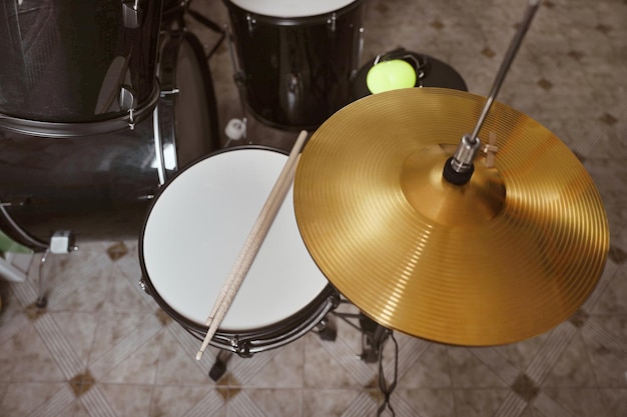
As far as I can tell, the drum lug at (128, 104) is 96 cm from the camera.
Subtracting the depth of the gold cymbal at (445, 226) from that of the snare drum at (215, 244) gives 29 cm.
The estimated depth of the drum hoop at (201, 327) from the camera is 89 cm.
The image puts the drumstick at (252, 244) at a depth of 94 cm.
